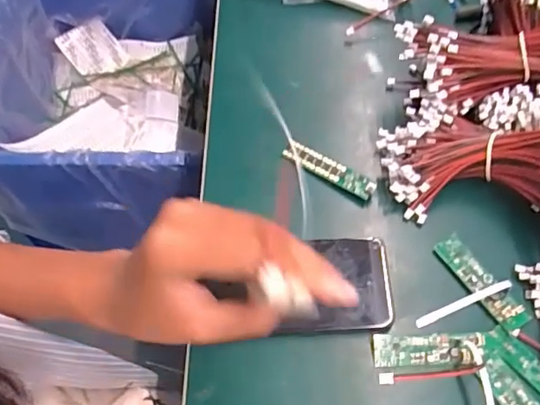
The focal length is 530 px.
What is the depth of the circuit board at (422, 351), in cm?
36.9
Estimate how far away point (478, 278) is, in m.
0.394
